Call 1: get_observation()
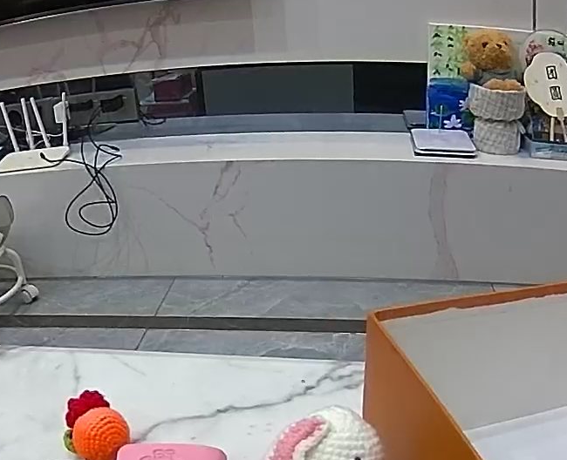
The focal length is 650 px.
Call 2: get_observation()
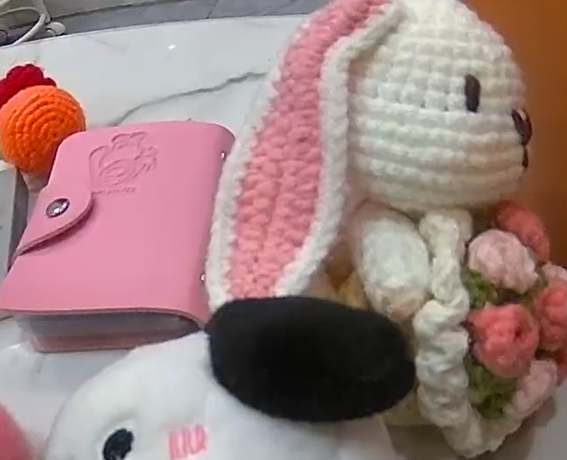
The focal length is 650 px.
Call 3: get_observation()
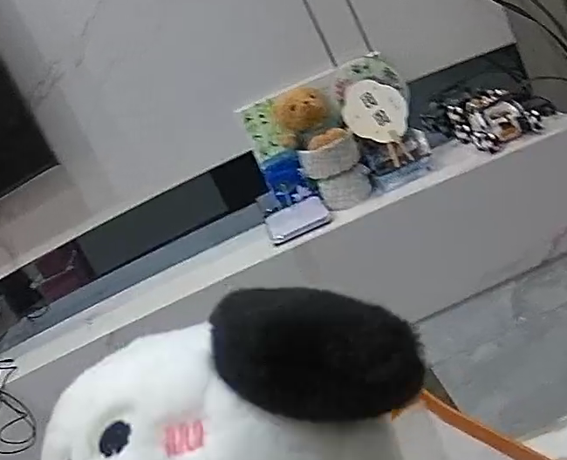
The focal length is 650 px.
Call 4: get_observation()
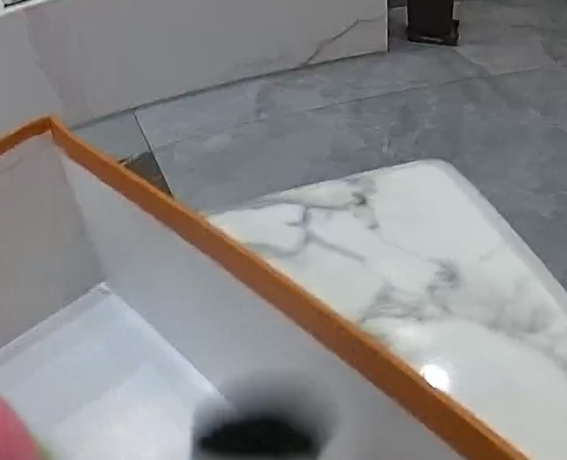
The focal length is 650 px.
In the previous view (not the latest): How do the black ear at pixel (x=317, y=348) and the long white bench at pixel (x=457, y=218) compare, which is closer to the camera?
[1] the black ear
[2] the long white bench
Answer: [1] the black ear
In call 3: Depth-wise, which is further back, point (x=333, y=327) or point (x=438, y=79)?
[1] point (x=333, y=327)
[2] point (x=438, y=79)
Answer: [2] point (x=438, y=79)
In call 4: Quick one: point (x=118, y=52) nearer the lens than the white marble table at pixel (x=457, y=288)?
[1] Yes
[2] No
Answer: [2] No
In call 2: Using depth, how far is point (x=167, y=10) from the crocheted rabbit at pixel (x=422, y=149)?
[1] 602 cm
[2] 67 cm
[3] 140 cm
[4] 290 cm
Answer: [3] 140 cm
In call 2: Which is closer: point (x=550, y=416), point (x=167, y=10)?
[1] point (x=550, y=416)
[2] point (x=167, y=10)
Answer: [1] point (x=550, y=416)
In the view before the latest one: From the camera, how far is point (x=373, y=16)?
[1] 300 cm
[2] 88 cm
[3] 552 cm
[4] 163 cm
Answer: [4] 163 cm
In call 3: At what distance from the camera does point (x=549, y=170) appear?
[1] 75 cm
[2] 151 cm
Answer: [2] 151 cm
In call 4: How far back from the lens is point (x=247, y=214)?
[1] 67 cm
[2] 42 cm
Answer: [2] 42 cm
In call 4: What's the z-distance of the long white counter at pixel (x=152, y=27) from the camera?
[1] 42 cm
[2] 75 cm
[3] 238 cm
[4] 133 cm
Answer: [4] 133 cm
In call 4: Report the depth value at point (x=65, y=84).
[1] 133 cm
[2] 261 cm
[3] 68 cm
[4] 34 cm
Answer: [1] 133 cm
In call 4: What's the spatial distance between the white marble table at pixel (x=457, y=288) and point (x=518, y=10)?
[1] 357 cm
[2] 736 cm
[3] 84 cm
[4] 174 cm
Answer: [4] 174 cm
